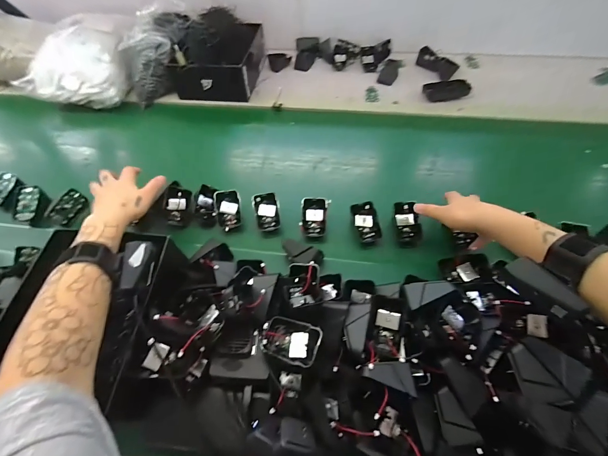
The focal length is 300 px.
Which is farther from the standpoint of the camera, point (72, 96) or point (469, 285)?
point (72, 96)

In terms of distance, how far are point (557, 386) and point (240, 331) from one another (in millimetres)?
353

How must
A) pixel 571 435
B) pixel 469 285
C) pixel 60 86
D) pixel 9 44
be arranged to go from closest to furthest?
pixel 571 435
pixel 469 285
pixel 60 86
pixel 9 44

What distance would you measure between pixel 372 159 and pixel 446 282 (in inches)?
13.25

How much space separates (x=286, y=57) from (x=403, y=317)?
31.05 inches

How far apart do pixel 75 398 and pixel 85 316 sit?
2.93 inches

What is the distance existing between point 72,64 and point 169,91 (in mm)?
226

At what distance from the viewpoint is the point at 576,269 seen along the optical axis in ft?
0.934

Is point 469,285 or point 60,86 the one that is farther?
point 60,86

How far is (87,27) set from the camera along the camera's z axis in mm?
768

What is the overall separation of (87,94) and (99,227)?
1.877 ft

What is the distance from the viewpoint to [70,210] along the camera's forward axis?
56.4cm

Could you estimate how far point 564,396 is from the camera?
0.301 meters

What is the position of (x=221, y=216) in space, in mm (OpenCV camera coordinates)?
(-148, -21, 533)

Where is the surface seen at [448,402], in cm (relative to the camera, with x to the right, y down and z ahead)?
(17.0, 20.6, 35.0)

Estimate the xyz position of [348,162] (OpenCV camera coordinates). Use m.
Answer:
(0.096, -0.143, 0.647)

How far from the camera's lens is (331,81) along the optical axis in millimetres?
775

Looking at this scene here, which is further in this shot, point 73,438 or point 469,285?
point 469,285

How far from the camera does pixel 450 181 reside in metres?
1.005

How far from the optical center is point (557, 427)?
30.3cm

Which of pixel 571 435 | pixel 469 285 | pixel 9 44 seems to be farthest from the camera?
pixel 9 44

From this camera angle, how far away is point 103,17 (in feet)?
2.629

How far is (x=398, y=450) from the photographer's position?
336 millimetres
